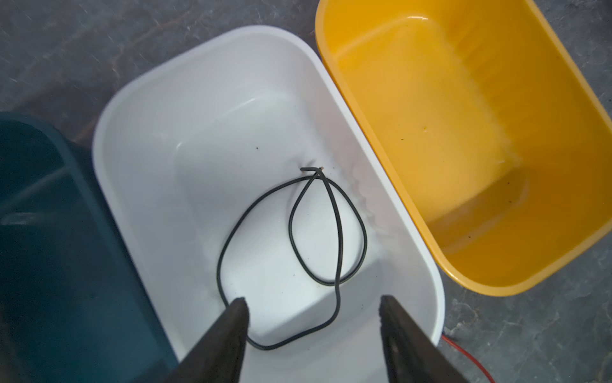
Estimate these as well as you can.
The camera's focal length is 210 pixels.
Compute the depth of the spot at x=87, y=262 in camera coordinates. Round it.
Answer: 19 centimeters
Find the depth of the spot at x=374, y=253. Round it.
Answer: 20 centimeters
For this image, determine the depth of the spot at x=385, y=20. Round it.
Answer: 22 centimeters
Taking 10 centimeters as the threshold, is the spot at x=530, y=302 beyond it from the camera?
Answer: Yes
